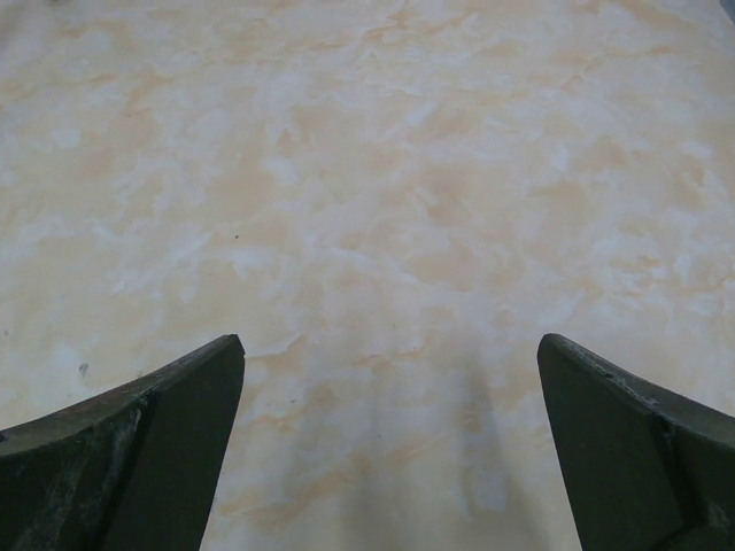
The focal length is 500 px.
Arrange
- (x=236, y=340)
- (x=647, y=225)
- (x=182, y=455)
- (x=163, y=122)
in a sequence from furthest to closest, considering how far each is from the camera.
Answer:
(x=163, y=122) → (x=647, y=225) → (x=236, y=340) → (x=182, y=455)

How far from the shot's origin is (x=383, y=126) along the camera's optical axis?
28.5cm

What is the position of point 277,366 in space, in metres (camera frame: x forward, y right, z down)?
(0.217, -0.038, 0.039)

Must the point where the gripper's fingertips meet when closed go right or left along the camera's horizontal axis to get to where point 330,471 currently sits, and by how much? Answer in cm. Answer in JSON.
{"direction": "left", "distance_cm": 2.2}

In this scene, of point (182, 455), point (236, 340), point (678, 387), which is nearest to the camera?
point (182, 455)

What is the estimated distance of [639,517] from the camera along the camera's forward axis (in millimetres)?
85

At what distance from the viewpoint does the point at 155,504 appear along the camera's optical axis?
98 millimetres

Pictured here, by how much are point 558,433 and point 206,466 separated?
0.09 metres

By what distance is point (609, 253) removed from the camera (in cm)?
23.3

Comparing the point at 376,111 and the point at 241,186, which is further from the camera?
the point at 376,111

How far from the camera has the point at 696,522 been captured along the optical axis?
0.225 feet

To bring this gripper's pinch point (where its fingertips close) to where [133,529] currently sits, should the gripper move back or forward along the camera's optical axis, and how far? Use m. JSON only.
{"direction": "back", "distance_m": 0.058}

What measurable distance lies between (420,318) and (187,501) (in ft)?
0.43

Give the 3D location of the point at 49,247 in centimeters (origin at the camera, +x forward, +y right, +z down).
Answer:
(25.9, -15.8, -1.4)

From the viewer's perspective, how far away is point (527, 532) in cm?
17.7

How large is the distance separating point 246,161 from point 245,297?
8.6cm

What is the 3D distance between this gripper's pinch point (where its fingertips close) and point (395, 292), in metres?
0.08

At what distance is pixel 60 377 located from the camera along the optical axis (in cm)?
22.2

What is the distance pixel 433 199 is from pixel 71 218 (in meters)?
0.19

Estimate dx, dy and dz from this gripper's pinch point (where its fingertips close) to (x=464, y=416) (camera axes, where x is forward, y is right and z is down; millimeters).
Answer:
(51, 32, 36)

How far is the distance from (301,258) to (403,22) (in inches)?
7.62

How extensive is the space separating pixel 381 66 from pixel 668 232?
0.637ft

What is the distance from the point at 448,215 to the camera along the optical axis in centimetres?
25.1

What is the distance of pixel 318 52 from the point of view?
12.69 inches

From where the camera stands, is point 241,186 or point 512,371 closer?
point 512,371

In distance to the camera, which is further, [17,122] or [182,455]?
[17,122]

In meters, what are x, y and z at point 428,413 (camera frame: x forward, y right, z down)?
(0.202, 0.025, 0.057)
